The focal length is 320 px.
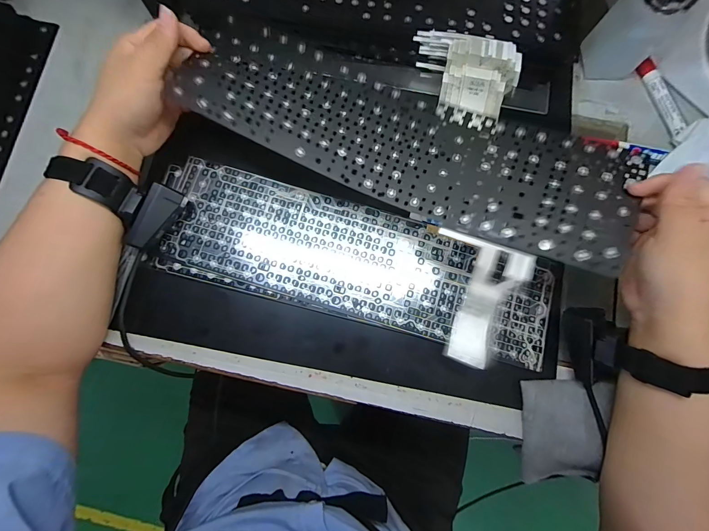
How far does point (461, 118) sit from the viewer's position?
1.056 feet

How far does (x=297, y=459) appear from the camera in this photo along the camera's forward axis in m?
0.497

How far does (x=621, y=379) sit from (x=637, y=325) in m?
0.056

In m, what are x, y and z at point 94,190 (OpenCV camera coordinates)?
(-0.234, -0.067, 0.291)

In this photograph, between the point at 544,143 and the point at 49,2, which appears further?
the point at 49,2

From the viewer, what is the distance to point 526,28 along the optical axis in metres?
0.361

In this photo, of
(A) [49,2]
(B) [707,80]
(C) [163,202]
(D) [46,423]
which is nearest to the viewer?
(D) [46,423]

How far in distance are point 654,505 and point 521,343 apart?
6.45 inches

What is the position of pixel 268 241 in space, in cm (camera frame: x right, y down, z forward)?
(-9.5, -2.7, 35.4)

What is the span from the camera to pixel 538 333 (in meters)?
0.344

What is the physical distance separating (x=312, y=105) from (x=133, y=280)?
255 mm

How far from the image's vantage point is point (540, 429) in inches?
12.82

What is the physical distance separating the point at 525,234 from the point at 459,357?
12.6 centimetres

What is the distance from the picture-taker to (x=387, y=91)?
328mm

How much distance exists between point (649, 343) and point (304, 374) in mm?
311

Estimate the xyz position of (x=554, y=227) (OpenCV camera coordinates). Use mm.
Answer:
(174, -33, 281)

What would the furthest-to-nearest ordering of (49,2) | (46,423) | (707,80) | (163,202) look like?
(49,2), (707,80), (163,202), (46,423)

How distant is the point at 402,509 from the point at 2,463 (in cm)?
49.3

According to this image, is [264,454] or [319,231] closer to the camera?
[319,231]

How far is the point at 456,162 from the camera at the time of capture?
1.019 feet

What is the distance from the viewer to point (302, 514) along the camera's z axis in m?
0.365

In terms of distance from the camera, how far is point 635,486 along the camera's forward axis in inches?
11.52

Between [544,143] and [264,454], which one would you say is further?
[264,454]
